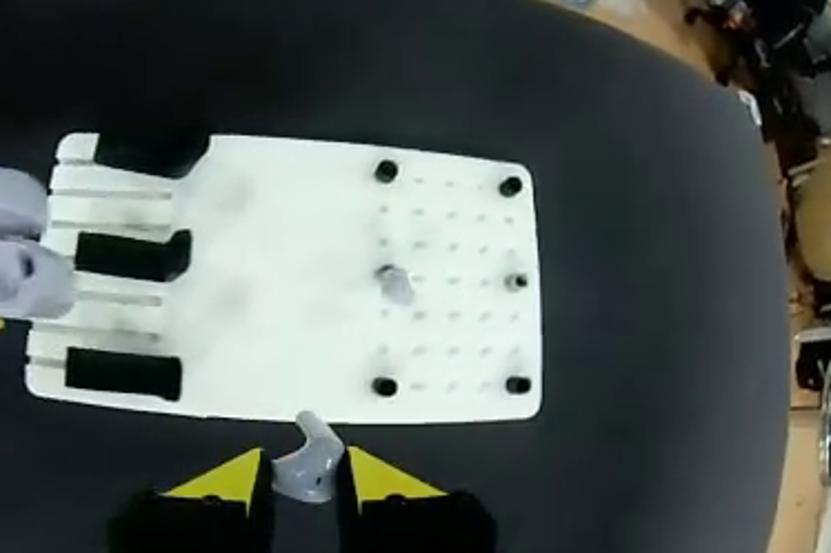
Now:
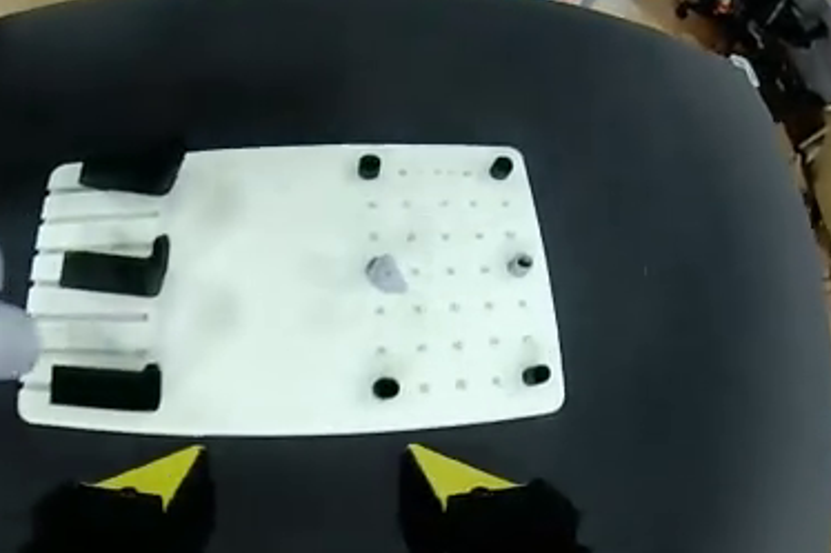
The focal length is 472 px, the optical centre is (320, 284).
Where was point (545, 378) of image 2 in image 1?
[526, 389]
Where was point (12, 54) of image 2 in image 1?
[17, 3]
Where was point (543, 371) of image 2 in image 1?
[525, 383]
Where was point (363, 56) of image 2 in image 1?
[388, 51]
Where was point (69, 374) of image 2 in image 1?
[86, 356]
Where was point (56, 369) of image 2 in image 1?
[71, 351]
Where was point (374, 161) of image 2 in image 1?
[392, 167]
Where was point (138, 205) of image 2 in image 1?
[151, 186]
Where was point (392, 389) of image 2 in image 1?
[390, 387]
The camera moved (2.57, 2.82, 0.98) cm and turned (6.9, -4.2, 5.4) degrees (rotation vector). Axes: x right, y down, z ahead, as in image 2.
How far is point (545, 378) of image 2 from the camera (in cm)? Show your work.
In image 1: (526, 389)
Lens distortion: too large to triangulate
Estimated depth ≈ 21.6 cm
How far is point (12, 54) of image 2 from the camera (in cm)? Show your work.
In image 1: (17, 3)
Lens distortion: too large to triangulate
Estimated depth ≈ 30.7 cm
